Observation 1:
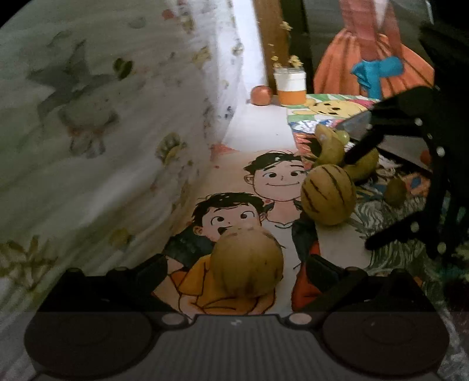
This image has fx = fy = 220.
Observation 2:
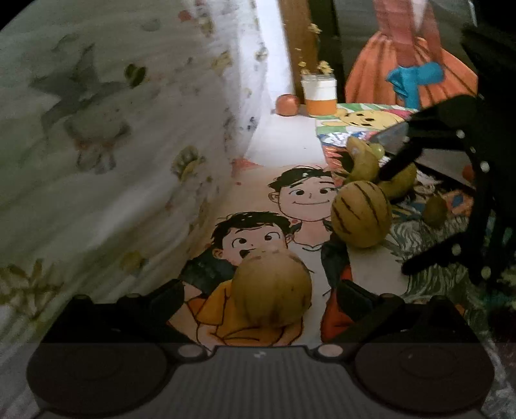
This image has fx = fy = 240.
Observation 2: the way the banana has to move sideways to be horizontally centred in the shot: left.
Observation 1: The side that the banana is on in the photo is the right.
